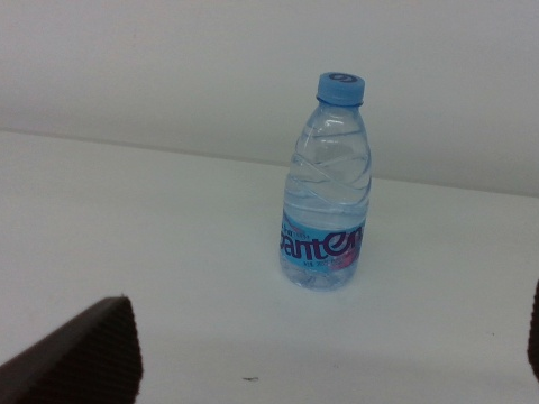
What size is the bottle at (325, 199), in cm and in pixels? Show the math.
Actual size ~ 16.1 cm
Edges: (315, 290), (340, 73)
Size in pixels = sqrt((340 - 315)**2 + (290 - 73)**2) = 218 px
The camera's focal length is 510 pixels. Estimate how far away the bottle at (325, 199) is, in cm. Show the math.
Distance from the camera = focal length * actual size / size in pixels = 510 * 16.1 / 218 = 37.7 cm
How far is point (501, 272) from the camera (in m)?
0.472
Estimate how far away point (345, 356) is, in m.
0.352
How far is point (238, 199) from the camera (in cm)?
52.4
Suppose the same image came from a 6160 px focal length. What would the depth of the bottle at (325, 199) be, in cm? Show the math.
Distance from the camera = focal length * actual size / size in pixels = 6160 * 16.1 / 218 = 454.9 cm
